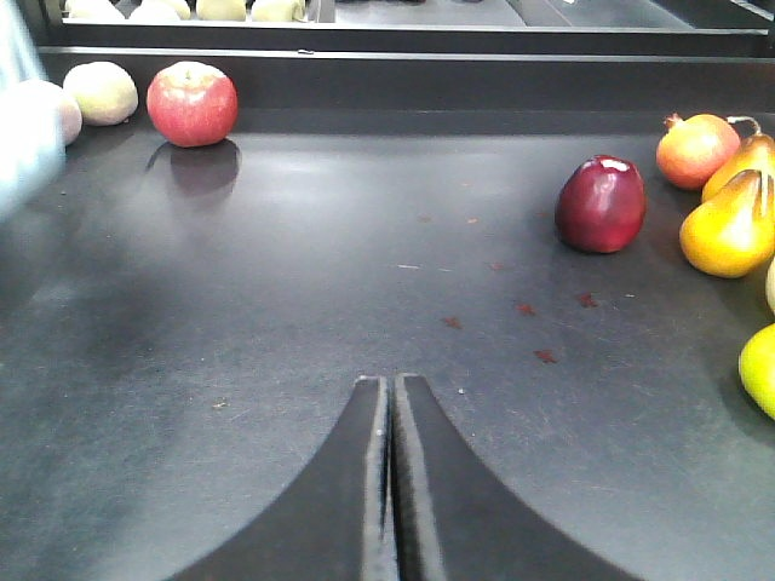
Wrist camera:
- Am I, at my fingertips, closer than 30 inches to the lemon at pixel [757, 356]? Yes or no?
- yes
